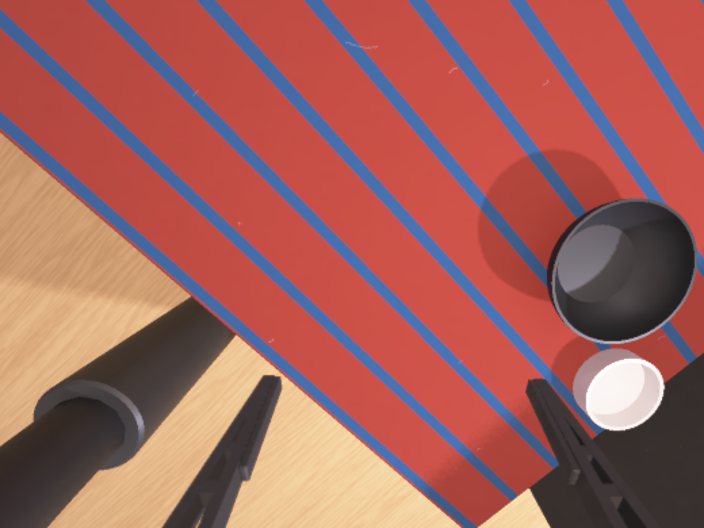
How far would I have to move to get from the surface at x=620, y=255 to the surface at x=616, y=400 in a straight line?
~14.8 centimetres
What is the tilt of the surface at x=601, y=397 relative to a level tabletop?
~0 degrees
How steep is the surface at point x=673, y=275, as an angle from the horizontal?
~67 degrees
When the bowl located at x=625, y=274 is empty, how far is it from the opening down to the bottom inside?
~3.6 centimetres
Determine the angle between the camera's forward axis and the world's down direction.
~13 degrees
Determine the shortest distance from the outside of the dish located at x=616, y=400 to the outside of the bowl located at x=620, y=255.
~3.2 centimetres
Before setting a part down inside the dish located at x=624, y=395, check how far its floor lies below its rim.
~1.9 centimetres
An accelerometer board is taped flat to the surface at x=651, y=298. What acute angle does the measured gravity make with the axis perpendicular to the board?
~58 degrees
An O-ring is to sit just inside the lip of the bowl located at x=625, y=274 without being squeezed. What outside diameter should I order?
~11.3 centimetres
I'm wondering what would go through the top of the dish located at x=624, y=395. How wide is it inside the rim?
~6.7 centimetres
